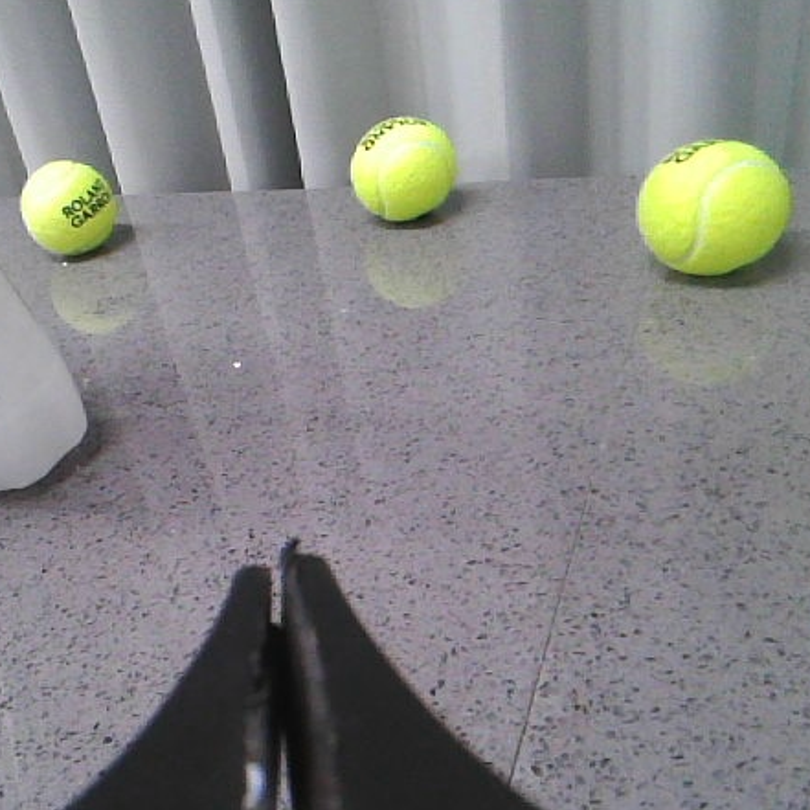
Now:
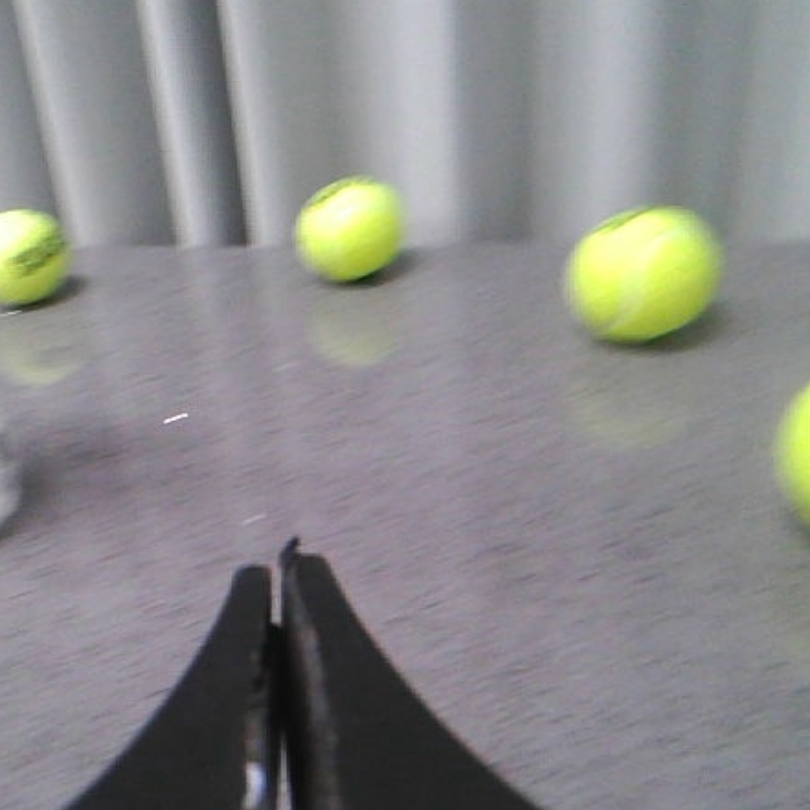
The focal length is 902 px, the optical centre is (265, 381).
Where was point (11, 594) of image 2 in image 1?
[90, 540]
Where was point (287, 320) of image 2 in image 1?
[343, 264]
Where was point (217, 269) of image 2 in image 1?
[267, 213]
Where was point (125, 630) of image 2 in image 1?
[205, 574]
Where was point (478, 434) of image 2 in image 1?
[547, 375]
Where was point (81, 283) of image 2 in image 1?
[132, 232]
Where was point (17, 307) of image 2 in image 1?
[72, 258]
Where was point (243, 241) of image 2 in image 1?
[292, 185]
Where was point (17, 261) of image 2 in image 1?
[67, 212]
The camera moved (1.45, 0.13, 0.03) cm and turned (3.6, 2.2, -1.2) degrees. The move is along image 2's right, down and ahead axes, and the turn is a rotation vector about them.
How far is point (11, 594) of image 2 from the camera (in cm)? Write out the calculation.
Match in image 1: (90, 540)
Lens distortion: small
Corrected for the turn = (90, 540) rotated by (-3.6, -2.2, 1.2) degrees = (47, 597)
Parallax in x = 47 - 11 = 36 px
Pixels from centre = 47 - 265 = -218 px
Depth = (focal length × move right - pixels from centre × move ahead) / parallax = (902 × 1.45 - (-218) × 0.03) / 36 = (1307.9 - (-6.54)) / 36 = 1314.44 / 36 = 36.5 cm
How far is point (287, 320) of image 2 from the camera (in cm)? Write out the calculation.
Match in image 1: (343, 264)
Lens distortion: small
Corrected for the turn = (343, 264) rotated by (-3.6, -2.2, 1.2) degrees = (310, 323)
Parallax in x = 310 - 287 = 23 px
Pixels from centre = 310 - 265 = 45 px
Depth = (focal length × move right - pixels from centre × move ahead) / parallax = (902 × 1.45 - 45 × 0.03) / 23 = (1307.9 - 1.35) / 23 = 1306.55 / 23 = 56.8 cm
